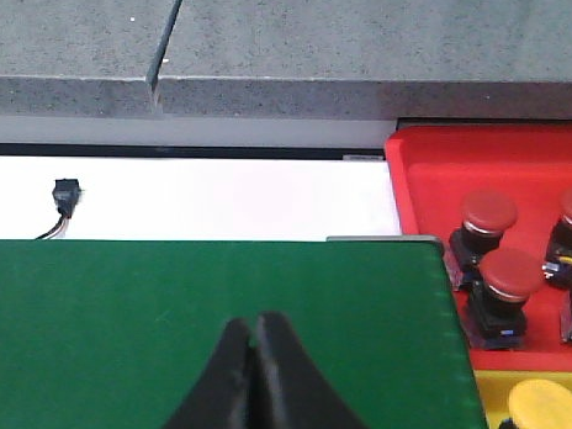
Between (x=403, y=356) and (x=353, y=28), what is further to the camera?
(x=353, y=28)

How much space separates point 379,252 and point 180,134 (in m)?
0.255

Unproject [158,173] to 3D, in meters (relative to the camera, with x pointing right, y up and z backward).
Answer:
(-0.122, 0.040, -0.575)

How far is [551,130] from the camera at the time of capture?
1.837 ft

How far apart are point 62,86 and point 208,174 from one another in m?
0.153

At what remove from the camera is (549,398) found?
329mm

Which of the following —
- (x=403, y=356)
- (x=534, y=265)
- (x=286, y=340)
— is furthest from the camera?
(x=534, y=265)

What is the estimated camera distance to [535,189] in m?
0.561

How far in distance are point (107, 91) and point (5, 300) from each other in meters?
0.222

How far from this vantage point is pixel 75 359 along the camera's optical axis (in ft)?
1.138

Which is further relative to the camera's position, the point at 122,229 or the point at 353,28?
the point at 353,28

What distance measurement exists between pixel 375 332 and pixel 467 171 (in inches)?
10.32

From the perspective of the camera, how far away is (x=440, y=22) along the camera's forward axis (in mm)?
592

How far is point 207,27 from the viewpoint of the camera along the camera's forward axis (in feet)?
1.914

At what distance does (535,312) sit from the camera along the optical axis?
0.462m

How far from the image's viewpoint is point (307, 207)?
54.3 cm

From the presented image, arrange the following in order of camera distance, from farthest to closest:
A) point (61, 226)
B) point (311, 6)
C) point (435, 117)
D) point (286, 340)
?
1. point (311, 6)
2. point (435, 117)
3. point (61, 226)
4. point (286, 340)

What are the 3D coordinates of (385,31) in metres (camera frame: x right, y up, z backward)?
(0.094, 0.173, -0.579)

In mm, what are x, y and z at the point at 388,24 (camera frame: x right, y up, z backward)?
(99, 184, -589)

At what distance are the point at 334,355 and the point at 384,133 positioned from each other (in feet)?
0.900

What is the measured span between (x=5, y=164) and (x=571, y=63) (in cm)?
52.6

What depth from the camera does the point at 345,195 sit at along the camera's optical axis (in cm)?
55.5
